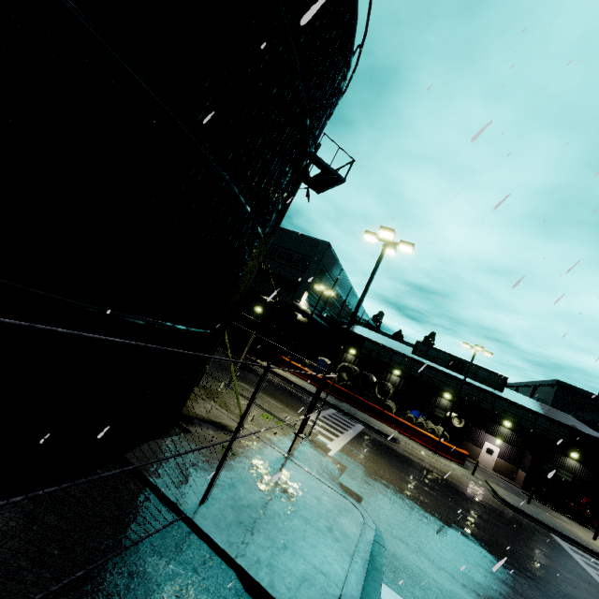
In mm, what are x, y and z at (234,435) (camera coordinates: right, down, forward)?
(-1295, 2712, 5965)

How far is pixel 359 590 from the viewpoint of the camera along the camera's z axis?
5594mm

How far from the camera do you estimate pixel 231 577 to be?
4.80m

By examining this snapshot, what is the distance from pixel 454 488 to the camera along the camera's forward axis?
18.0 m

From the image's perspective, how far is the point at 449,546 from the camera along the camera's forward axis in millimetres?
9938

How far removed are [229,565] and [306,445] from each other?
7955 millimetres

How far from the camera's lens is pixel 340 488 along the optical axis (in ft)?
32.8

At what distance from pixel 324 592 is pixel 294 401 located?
1550 cm

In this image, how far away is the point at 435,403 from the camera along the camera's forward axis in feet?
114

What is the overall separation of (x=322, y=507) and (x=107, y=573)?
5.39m

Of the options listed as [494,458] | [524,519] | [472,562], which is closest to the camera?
[472,562]

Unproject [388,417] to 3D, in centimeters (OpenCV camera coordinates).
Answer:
(832, 1103, 2789)

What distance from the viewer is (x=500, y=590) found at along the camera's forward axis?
8.69 m

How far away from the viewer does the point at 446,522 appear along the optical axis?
39.0 ft

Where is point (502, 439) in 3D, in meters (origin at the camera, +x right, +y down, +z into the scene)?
(21.53, 14.87, 31.83)

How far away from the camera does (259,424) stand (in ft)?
40.4

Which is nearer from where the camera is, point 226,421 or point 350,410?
point 226,421

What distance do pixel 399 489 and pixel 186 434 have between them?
32.5ft

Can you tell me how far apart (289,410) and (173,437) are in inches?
409

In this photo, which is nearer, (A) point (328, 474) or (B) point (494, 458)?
(A) point (328, 474)

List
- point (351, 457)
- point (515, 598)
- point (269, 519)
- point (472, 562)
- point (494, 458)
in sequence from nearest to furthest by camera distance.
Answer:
point (269, 519)
point (515, 598)
point (472, 562)
point (351, 457)
point (494, 458)

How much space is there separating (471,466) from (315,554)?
30154 millimetres

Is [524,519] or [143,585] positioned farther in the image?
[524,519]
